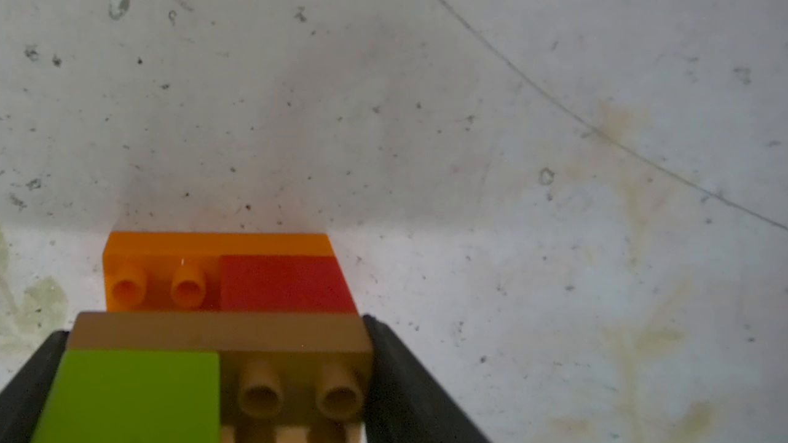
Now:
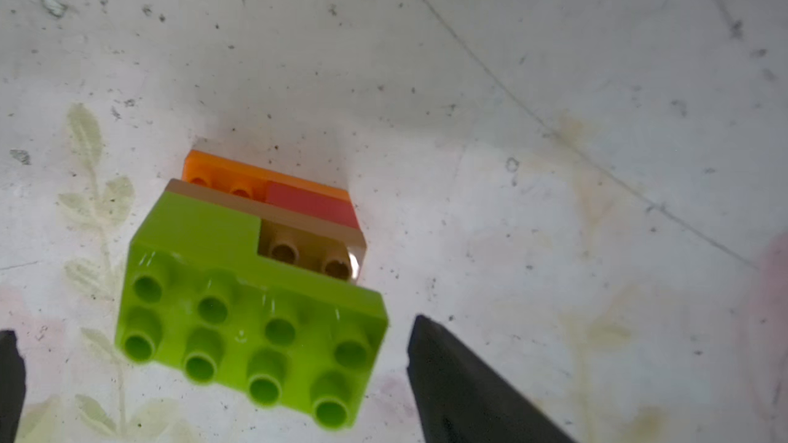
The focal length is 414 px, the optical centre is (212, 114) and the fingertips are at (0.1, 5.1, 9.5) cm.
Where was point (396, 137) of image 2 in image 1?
[401, 168]
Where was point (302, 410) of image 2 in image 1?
out of view
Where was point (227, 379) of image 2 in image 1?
out of view
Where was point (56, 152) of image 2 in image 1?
out of view
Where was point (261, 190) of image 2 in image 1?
[216, 278]
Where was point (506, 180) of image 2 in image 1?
[539, 195]
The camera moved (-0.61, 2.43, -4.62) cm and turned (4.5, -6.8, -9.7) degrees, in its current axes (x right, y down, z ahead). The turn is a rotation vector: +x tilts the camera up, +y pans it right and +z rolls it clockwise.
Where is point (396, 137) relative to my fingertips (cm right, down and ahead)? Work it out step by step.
Same point in image 1: (401, 168)
Lens distortion: small
With the camera's turn undone = (401, 168) rotated by (-4.5, 6.8, 9.7) degrees = (452, 244)
Shift in y = 244 - 137 = 107 px
Pixels from centre = 244 - 114 = 130 px
Depth = (focal length * move down - pixels from centre * move ahead) / shift = (414 * 2.43 - 130 * (-4.62)) / 107 = (1006.02 - (-600.6)) / 107 = 1606.62 / 107 = 15.0 cm
Right of the camera = (x - centre x) * depth / focal length = (396 - 212) * 15.0 / 414 = 6.7 cm
Down from the camera = (y - centre y) * depth / focal length = (137 - 114) * 15.0 / 414 = 0.8 cm
Offset = (right, down, depth) - fingertips = (6.7, 0.8, 15.0) - (0.1, 5.1, 9.5) = (6.6, -4.3, 5.5) cm
Is that point where the fingertips would close? no
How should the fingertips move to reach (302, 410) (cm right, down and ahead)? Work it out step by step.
Same point in image 1: out of view, so can't triangulate
Depth ~ 10.0 cm
Right of the camera ~ 2.2 cm
Down from the camera ~ 6.7 cm
Offset = (right, down, depth) - fingertips = (2.2, 6.7, 10.0) - (0.1, 5.1, 9.5) = (2.1, 1.6, 0.5) cm
Is that point where the fingertips would close? maybe
